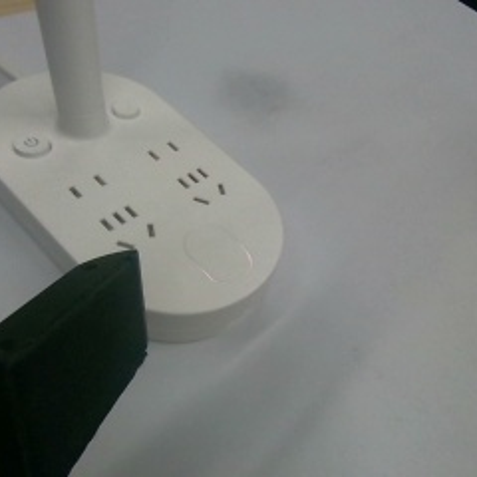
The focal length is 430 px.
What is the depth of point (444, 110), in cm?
38.9
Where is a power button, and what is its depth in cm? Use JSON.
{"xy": [30, 146], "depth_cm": 20.7}
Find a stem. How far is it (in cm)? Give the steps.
Location: (74, 60)
Edges: (51, 70), (100, 63)
Span in the image = √((100 - 51)² + (70 - 63)²) = 49 px
Actual span ≈ 2.1 cm
Depth = focal length · actual span / span in the image = 430 · 2.1 / 49 = 18.4 cm
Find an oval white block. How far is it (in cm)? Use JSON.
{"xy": [130, 199], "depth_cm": 20.6}
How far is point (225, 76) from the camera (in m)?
0.335
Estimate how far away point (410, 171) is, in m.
0.326
